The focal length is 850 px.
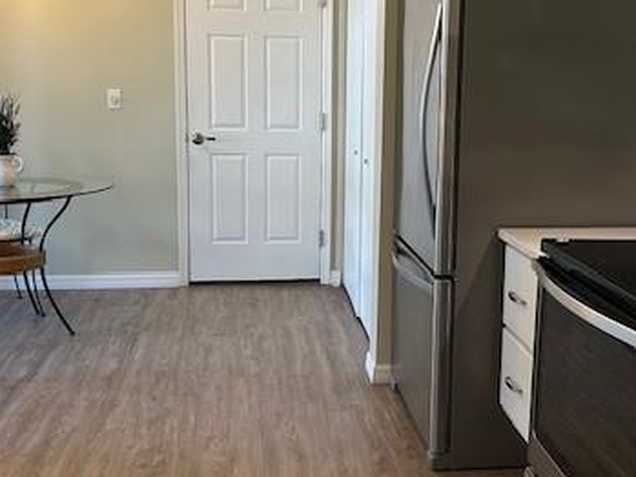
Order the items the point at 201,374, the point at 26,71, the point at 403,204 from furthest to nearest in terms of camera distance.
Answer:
the point at 26,71 > the point at 201,374 > the point at 403,204

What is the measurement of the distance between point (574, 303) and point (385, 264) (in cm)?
168

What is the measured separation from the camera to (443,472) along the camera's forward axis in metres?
2.91

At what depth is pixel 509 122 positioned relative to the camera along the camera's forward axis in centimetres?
267

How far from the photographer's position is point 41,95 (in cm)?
499

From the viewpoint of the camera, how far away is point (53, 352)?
13.6ft

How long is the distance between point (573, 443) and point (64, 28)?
395cm

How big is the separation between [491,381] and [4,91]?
3.44 m

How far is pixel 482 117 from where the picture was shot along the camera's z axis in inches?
105

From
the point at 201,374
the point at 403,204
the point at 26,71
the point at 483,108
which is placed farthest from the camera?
the point at 26,71

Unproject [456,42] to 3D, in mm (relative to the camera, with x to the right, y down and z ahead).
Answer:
(435, -614, 2613)

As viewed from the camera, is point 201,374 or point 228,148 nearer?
point 201,374

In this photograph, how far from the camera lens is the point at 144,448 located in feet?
10.2

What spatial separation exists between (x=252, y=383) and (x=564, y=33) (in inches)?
78.6

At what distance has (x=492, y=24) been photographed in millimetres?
2605

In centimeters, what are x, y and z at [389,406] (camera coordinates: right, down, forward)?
(29, 68, 345)

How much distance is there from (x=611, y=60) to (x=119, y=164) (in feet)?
10.7

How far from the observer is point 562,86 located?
2.66m

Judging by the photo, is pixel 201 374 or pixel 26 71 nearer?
pixel 201 374

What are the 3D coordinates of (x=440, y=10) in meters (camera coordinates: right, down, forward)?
(0.39, -0.73, 2.64)

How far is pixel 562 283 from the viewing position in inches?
80.8

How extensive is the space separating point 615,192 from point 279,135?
2759 millimetres

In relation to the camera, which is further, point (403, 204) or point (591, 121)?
point (403, 204)
